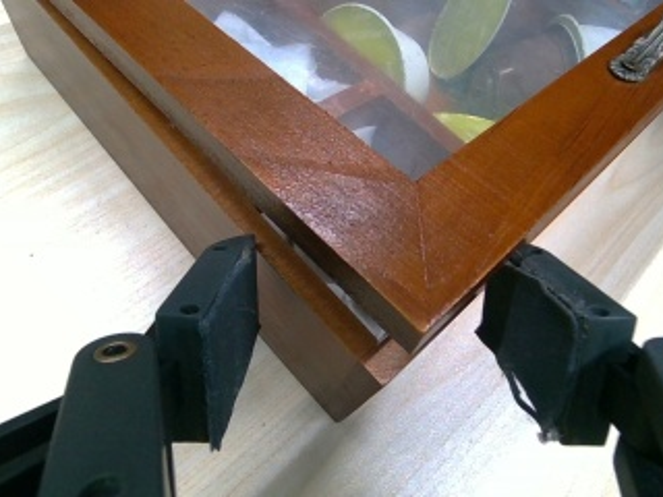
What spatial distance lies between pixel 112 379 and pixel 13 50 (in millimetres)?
193

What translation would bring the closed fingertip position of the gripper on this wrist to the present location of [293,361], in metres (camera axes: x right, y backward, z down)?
(-0.022, -0.017, 0.025)

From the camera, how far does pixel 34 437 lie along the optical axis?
6.3 centimetres

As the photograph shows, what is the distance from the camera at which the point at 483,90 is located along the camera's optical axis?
0.17 m

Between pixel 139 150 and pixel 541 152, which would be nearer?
pixel 541 152

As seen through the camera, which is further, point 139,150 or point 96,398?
point 139,150

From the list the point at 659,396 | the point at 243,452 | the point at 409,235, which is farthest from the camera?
the point at 243,452

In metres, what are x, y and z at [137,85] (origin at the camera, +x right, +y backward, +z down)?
(-0.046, -0.106, -0.038)

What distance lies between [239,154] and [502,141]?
0.05 meters

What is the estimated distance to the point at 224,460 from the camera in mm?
126

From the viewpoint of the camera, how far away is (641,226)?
20.2 cm

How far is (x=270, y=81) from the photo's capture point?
0.10 meters

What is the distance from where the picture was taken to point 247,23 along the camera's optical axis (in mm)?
149

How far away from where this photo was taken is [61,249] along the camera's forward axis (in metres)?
0.15

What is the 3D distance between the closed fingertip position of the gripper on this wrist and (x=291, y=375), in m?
0.05

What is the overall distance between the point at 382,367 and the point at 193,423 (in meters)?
0.04

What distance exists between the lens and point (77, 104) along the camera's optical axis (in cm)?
16.5

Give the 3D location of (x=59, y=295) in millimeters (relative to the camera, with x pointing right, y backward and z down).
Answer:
(-85, -141, 15)

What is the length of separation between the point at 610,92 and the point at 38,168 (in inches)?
7.16

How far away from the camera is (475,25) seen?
0.18 m

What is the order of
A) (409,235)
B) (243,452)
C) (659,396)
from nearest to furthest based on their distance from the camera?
(659,396)
(409,235)
(243,452)

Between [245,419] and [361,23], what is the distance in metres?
0.14

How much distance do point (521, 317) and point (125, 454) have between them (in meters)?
0.07

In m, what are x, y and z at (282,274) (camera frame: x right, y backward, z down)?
(-0.009, -0.088, 0.005)

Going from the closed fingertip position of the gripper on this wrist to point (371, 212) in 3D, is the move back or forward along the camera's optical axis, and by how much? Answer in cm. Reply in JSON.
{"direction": "back", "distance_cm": 3.2}

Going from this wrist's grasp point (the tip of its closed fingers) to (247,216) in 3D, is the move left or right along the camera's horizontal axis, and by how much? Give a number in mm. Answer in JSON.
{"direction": "left", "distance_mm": 28}

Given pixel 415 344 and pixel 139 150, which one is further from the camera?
pixel 139 150
